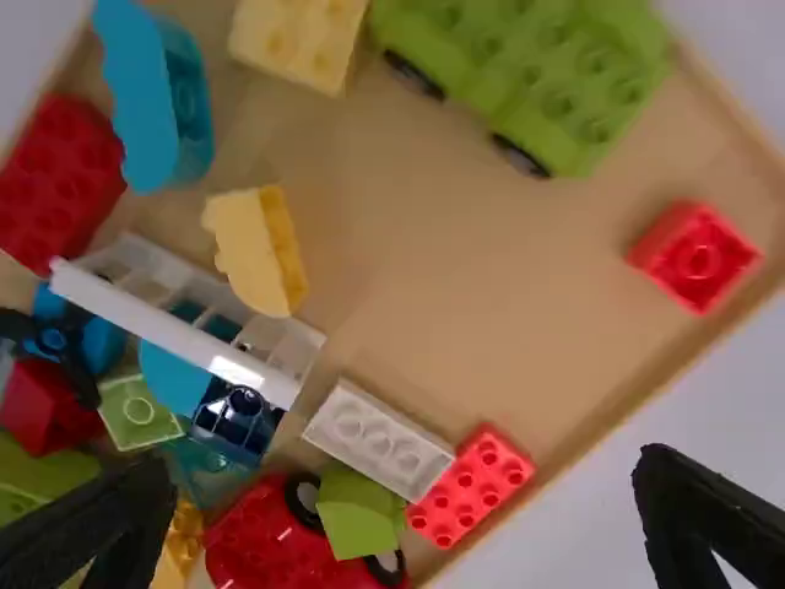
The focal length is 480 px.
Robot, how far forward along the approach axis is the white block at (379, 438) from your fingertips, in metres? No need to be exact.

0.09 m

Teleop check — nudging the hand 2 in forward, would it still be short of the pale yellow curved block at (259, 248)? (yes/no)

yes

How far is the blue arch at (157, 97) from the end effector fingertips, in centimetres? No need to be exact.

14 cm

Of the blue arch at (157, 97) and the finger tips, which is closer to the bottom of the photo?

the finger tips

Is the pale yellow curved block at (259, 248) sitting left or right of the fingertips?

left

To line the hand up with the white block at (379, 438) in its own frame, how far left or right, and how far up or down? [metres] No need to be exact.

left by 0.01 m and down by 0.08 m

